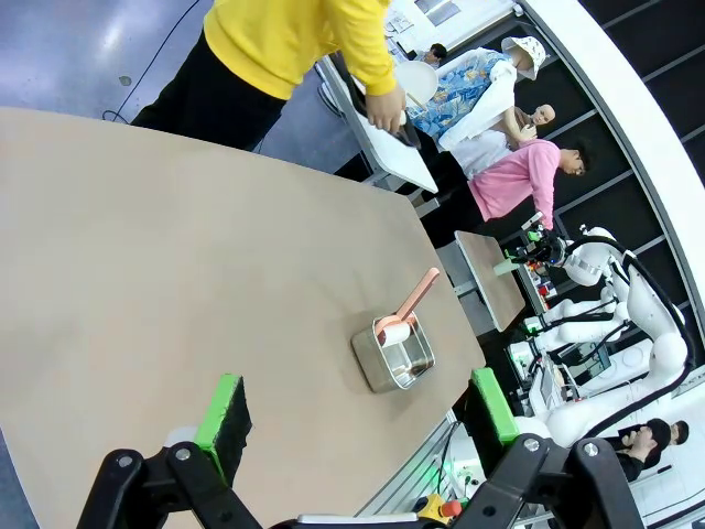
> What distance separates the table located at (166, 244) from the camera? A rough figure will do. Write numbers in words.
forty-four centimetres
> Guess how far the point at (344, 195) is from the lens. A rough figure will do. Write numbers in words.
eighty-nine centimetres
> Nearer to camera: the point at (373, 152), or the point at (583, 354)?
the point at (373, 152)
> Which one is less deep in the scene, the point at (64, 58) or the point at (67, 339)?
the point at (67, 339)
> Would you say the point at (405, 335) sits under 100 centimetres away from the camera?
yes
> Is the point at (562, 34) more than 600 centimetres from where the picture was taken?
no
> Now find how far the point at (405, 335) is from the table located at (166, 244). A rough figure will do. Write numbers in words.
forty-six centimetres
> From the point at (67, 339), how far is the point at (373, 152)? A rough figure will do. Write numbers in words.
one hundred nineteen centimetres
